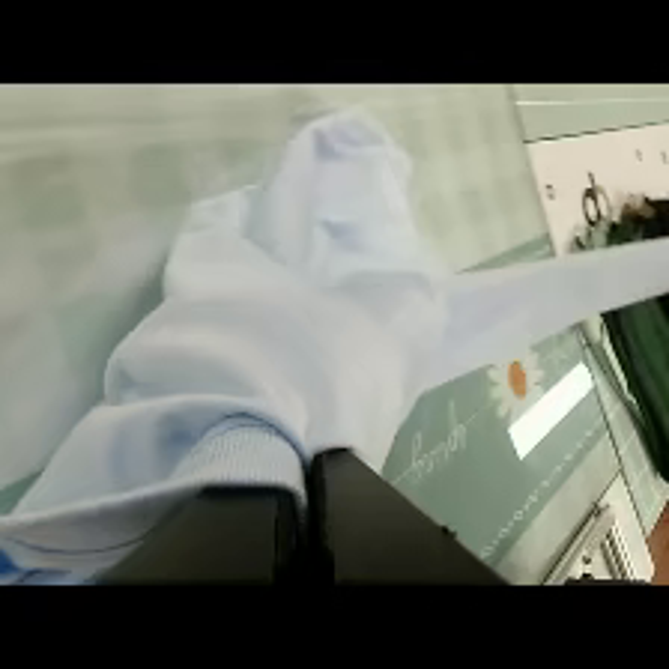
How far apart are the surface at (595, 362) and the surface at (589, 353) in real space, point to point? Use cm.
1.6 cm

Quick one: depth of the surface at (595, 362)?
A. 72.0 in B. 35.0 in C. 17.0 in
B.

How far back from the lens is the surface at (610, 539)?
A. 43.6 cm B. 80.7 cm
B.

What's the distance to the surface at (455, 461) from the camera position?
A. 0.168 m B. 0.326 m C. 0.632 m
C.

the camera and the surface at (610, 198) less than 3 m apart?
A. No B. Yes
B.

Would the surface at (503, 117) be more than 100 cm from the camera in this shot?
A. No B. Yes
A.

